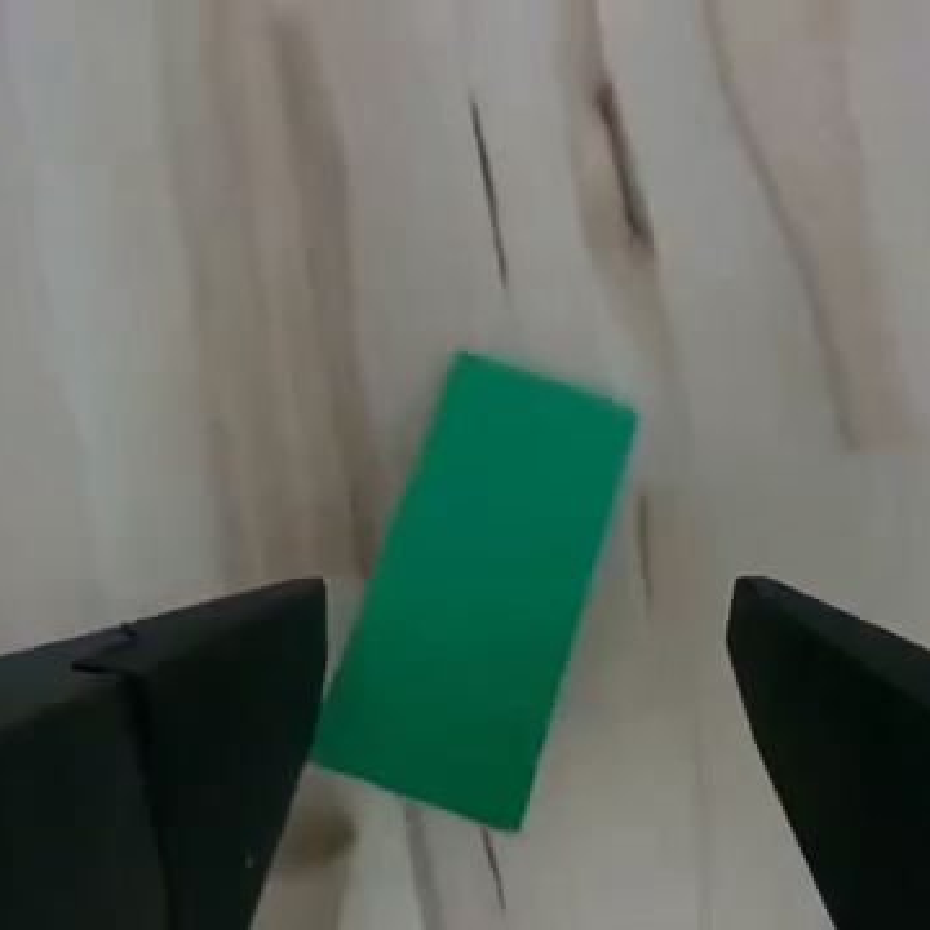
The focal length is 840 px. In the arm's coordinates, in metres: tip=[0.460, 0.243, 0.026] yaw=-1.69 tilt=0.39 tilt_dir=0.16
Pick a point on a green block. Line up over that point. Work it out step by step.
Green block: at (486, 592)
Spot straight below the gripper: (534, 614)
Error right in the picture ≈ -0.006 m
Error up in the picture ≈ 0.002 m
Picture right, in the arm's axes = (cos(yaw), sin(yaw)) = (cos(-1.69), sin(-1.69)) = (-0.119, -0.993)
Picture up, in the arm's axes = (-sin(yaw), cos(yaw)) = (0.993, -0.119)
Move = error right · picture right + error up · picture up = -0.006 · (-0.119, -0.993) + 0.002 · (0.993, -0.119) = (0.003, 0.006) m
New position = tip + move = (0.460, 0.243) + (0.003, 0.006) = (0.463, 0.249) m
Distance to move = √(0.003² + 0.006²) = 0.007 m
Lined up to begin with (within 0.02 m)? 0.007 < 0.02, so yes
